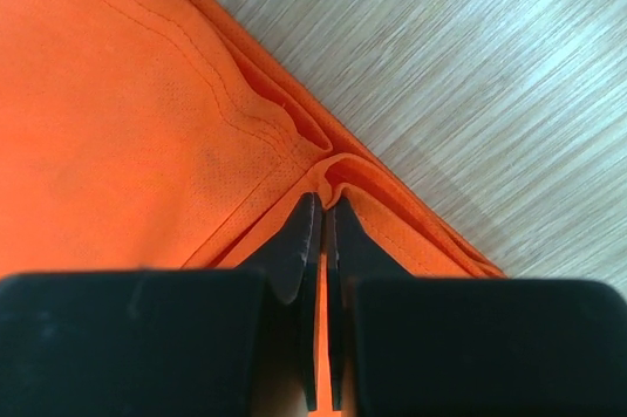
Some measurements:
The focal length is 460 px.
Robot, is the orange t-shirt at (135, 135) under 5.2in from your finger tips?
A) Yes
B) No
A
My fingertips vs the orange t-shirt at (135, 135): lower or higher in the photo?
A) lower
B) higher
A
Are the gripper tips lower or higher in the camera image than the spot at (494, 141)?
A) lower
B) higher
A
